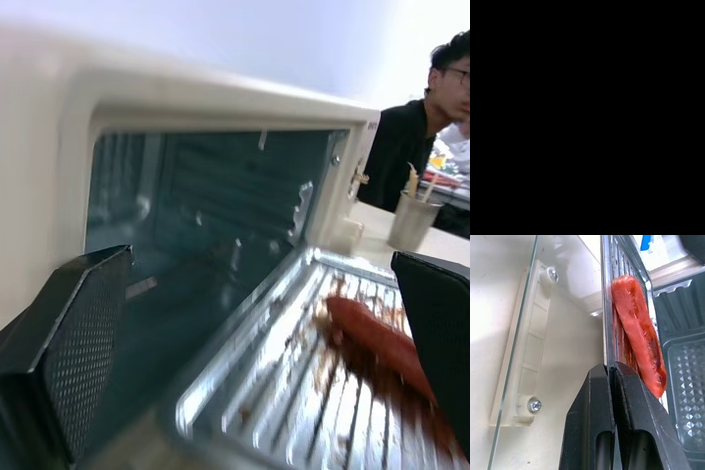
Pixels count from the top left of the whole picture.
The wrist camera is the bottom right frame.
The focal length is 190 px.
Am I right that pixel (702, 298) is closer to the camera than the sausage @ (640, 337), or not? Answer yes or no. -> no
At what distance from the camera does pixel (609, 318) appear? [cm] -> 11.0 cm
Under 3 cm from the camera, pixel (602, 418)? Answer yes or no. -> no
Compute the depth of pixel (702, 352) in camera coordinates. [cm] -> 32.5 cm
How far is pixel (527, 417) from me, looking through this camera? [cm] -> 14.1 cm
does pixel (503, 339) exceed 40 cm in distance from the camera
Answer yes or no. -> no
